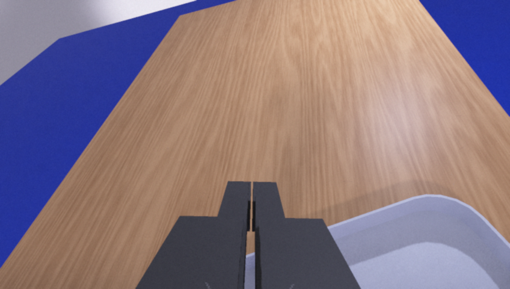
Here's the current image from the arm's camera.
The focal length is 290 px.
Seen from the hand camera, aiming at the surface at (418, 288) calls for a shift down.
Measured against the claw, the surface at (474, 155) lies right.
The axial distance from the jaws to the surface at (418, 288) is 13.6 cm.
